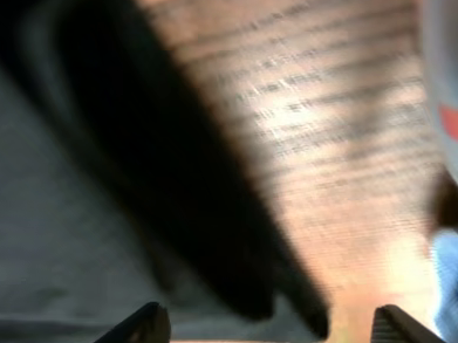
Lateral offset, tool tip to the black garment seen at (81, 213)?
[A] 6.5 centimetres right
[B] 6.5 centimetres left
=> B
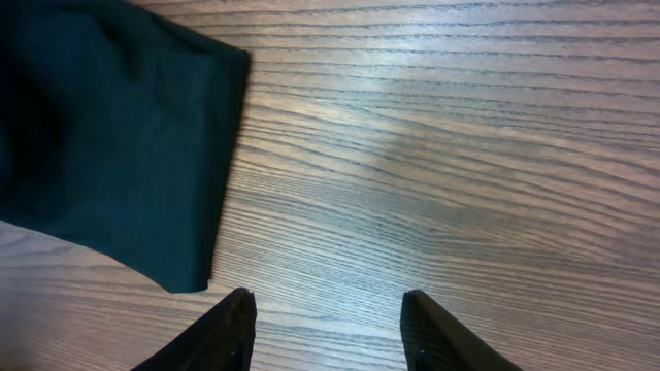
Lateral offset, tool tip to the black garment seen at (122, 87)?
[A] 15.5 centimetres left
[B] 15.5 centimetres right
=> A
